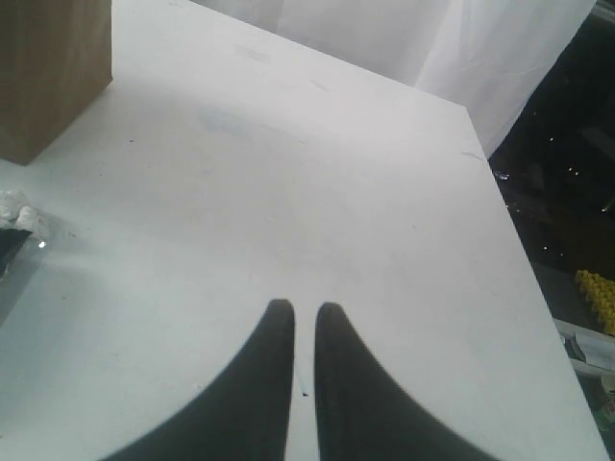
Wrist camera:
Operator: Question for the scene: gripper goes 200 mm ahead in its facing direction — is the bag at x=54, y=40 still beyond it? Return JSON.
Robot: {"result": true}
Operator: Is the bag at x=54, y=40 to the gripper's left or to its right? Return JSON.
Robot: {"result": "left"}
